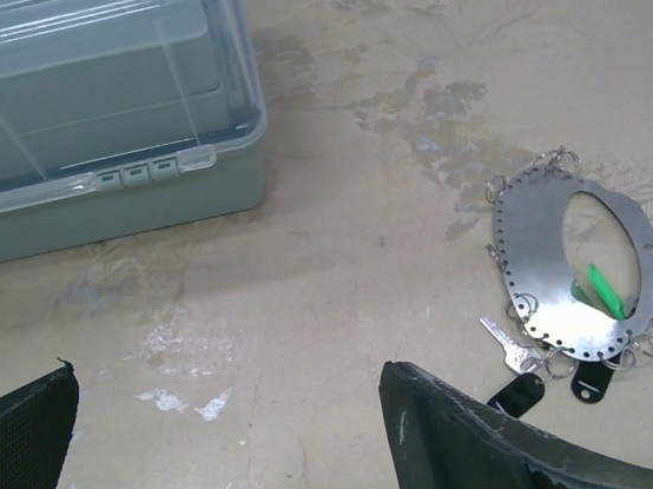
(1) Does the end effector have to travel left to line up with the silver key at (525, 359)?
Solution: no
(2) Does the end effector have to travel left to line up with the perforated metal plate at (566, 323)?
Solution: no
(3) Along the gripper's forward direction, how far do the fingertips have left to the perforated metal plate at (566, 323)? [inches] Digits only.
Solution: 5.9
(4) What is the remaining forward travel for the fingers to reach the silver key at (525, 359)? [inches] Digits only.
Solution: 5.0
